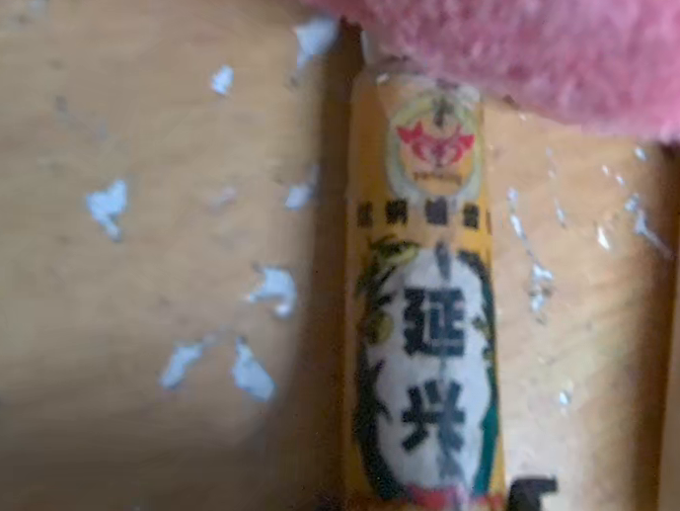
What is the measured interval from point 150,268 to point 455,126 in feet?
0.151

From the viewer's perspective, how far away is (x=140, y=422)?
96mm

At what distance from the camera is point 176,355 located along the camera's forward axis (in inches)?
3.84

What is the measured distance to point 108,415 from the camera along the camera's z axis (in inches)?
3.74

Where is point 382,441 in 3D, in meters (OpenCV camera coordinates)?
(0.006, 0.020, 0.084)

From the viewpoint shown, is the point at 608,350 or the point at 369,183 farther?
the point at 608,350

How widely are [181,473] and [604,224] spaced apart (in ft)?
0.271

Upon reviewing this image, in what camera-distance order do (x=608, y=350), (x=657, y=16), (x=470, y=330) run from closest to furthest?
(x=657, y=16), (x=470, y=330), (x=608, y=350)

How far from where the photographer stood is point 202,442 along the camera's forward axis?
0.324 feet

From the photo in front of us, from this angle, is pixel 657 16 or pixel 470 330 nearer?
pixel 657 16

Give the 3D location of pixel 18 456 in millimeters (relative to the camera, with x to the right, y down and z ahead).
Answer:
(-39, 23, 92)

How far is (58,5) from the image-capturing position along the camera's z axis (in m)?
0.092

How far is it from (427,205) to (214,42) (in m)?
0.041

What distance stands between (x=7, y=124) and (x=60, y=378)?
3.2cm

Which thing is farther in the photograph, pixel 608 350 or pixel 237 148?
pixel 608 350

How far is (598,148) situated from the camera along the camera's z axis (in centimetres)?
12.2

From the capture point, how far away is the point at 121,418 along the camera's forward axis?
9.6 cm

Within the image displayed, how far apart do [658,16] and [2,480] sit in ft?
0.297

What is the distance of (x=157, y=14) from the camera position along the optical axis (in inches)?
3.80

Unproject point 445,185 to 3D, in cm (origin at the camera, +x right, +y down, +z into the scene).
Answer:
(1.4, -0.9, 8.5)

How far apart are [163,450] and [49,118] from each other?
4.5cm

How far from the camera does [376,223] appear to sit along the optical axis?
0.284ft

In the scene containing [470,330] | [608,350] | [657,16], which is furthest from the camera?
[608,350]
